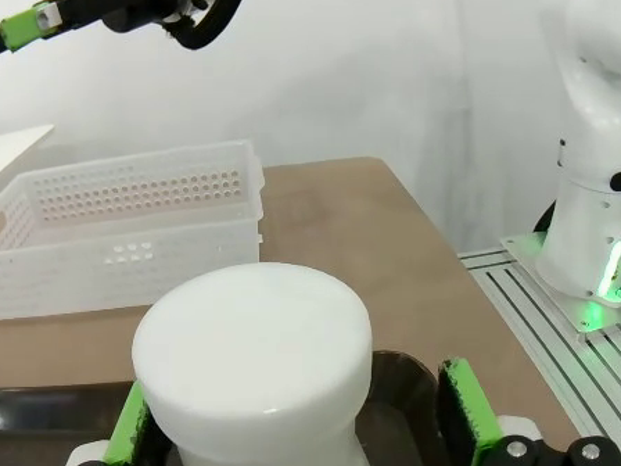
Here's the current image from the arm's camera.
What distance separates the spot at pixel column 603, row 408 from the camera?
Options: 457 millimetres | 312 millimetres
457 millimetres
How far is the spot at pixel column 284, row 115 from me, looking through this camera?
Options: 281 millimetres | 1328 millimetres | 611 millimetres | 130 millimetres
1328 millimetres
Please tell me the depth of the spot at pixel column 329, row 100 as seen from the camera.
Options: 1330 millimetres | 2546 millimetres
1330 millimetres
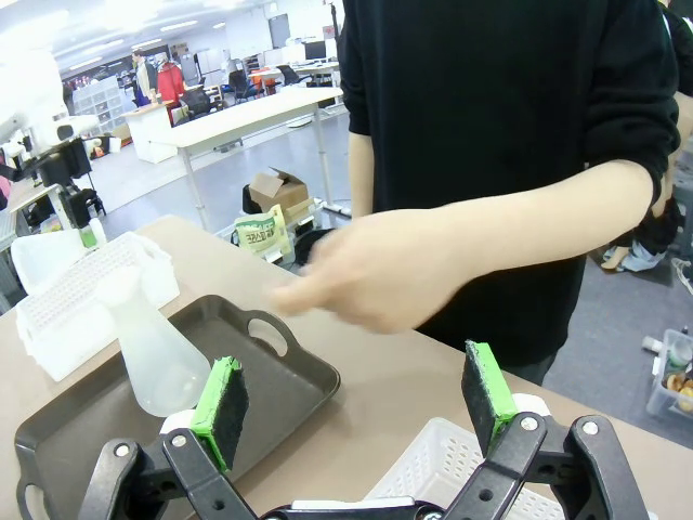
What distance separates the spot at pixel column 577, row 391 from the camera?
Options: 1247 millimetres | 1886 millimetres | 4312 millimetres | 2852 millimetres
1247 millimetres
How far is the spot at pixel column 139, row 53 from me, looking through this camera?
Options: 3367 millimetres | 4802 millimetres | 6849 millimetres | 2361 millimetres
4802 millimetres
Please tell me the depth of the spot at pixel column 134, row 450 as seen from the camera.
Options: 161 millimetres | 84 millimetres
84 millimetres
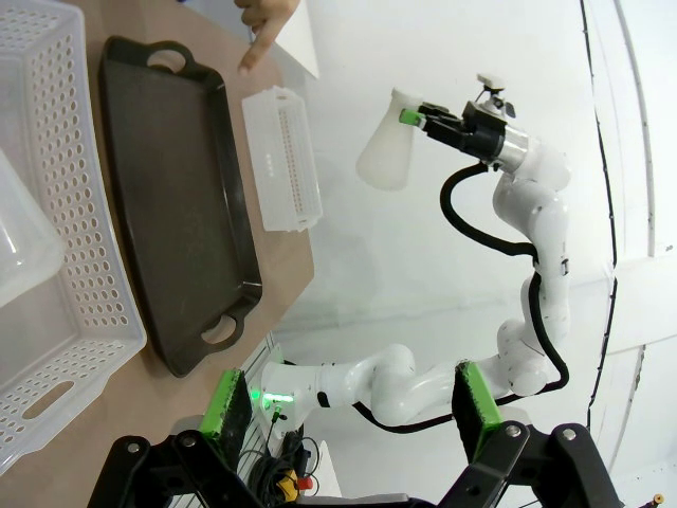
What distance separates the spot at pixel column 636, row 279 from the camera?
Options: 1449 millimetres | 748 millimetres | 2807 millimetres
1449 millimetres
How far is the spot at pixel column 530, row 33 from me, looking through this camera?
Options: 1312 millimetres | 1882 millimetres | 2699 millimetres
1312 millimetres
Please tell me the depth of the spot at pixel column 653, row 215 as seen from the camera.
Options: 1369 millimetres | 703 millimetres
1369 millimetres
